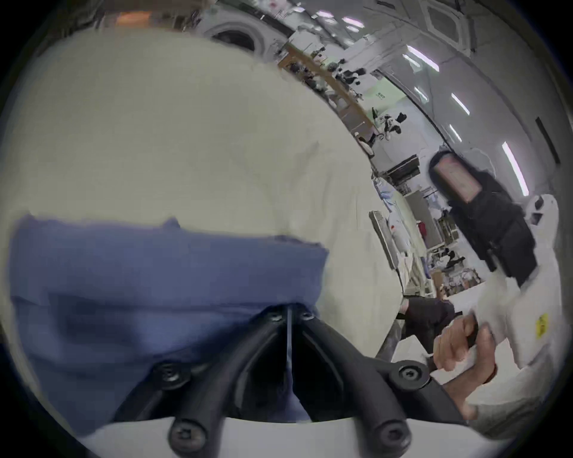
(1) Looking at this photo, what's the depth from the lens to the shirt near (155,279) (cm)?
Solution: Around 7.7 cm
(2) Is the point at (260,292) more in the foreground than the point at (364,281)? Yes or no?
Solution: Yes
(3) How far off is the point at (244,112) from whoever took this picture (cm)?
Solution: Around 23.1 cm
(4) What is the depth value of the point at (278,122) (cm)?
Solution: Around 28.7 cm
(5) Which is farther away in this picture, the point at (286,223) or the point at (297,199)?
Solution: The point at (297,199)
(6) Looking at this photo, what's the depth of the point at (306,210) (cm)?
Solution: Around 22.8 cm
